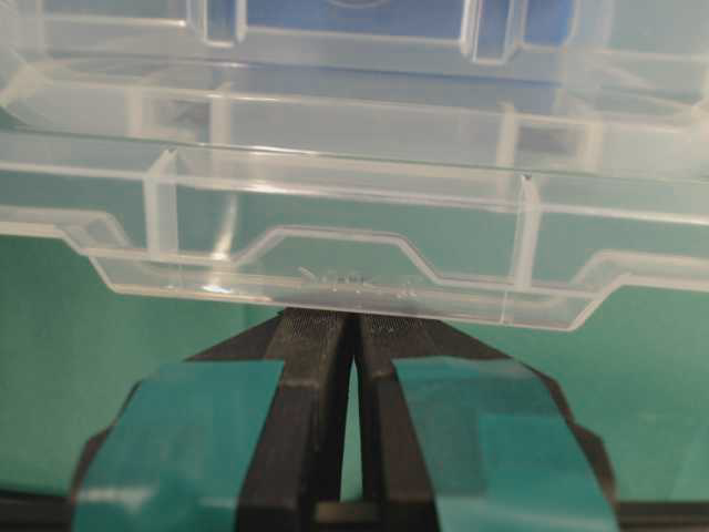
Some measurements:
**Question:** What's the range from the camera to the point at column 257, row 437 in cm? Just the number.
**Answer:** 7.5

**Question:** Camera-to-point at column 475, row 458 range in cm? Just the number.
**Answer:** 7.1

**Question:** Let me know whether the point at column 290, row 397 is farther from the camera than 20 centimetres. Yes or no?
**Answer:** no

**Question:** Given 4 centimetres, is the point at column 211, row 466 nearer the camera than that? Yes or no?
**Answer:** no

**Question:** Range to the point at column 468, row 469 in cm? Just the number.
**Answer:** 6.9

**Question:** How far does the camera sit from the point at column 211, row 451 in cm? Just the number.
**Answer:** 7.2

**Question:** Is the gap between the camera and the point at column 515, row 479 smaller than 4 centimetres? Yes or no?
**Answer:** no

